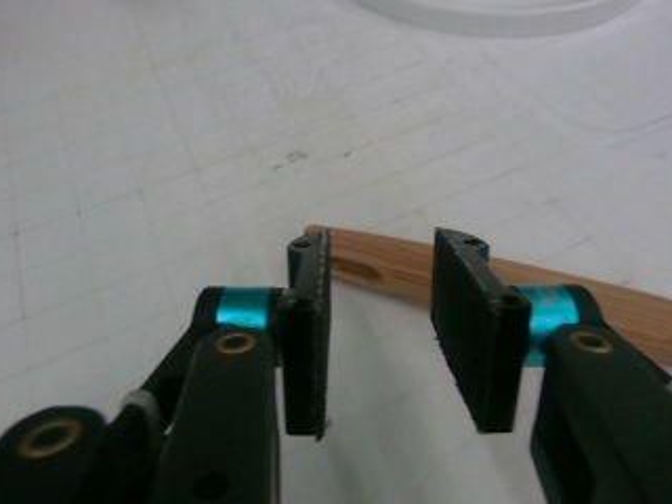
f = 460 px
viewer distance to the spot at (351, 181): 0.176 m
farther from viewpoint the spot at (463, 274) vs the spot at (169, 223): The spot at (169, 223)
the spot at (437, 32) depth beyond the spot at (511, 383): 0.158 m
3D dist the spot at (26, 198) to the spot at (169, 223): 0.062 m
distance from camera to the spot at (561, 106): 0.198 m
